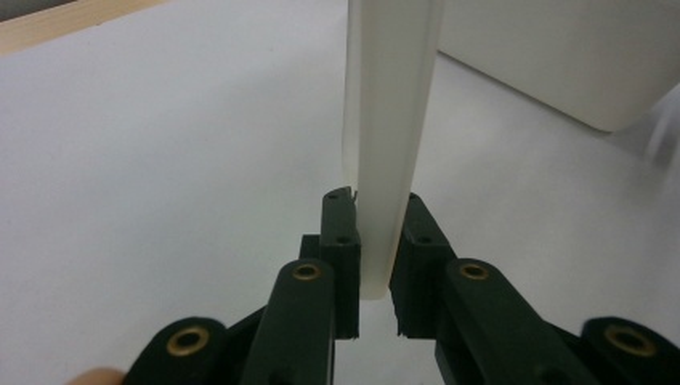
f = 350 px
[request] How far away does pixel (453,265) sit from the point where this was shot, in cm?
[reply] 7.5
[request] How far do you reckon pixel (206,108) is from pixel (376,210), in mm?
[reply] 207
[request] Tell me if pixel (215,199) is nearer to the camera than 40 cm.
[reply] Yep
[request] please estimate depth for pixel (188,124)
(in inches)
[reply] 9.2
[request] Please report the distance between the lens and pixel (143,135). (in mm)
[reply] 224
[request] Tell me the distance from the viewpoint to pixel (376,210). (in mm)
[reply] 77
